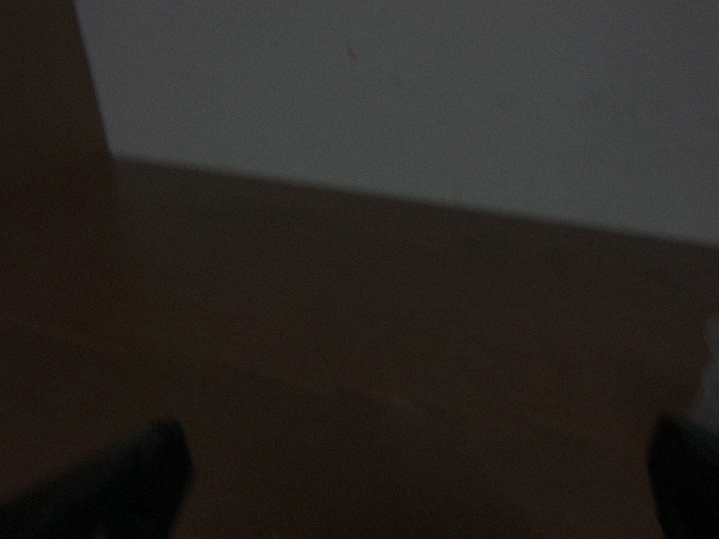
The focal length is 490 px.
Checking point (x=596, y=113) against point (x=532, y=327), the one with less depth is point (x=532, y=327).
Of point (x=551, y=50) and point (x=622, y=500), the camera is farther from point (x=551, y=50).
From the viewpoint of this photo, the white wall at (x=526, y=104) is 21.0 inches away.
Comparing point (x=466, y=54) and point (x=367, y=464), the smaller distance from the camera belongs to point (x=367, y=464).
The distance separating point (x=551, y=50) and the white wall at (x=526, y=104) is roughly 2.4 inches.
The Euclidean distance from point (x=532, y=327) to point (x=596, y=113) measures 10.9 inches.
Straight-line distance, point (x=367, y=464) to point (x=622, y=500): 5.8 inches.
